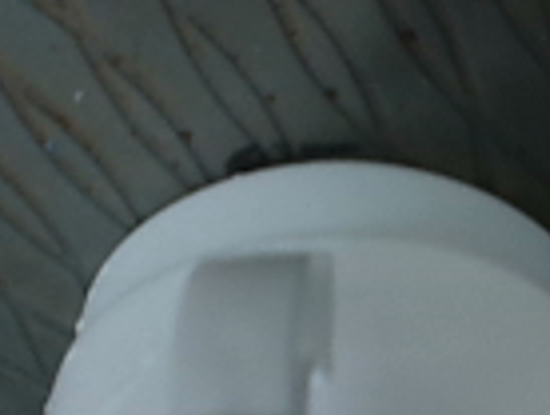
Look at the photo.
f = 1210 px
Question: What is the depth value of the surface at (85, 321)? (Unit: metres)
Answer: around 0.136 metres

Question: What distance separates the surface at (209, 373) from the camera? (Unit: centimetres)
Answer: around 7.0 centimetres

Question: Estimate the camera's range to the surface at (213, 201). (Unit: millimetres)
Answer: around 131 millimetres

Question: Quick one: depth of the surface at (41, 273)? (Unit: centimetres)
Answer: around 14.3 centimetres

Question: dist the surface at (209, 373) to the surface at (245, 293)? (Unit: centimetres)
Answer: around 0.7 centimetres

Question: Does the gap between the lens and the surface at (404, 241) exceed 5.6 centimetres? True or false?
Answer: true

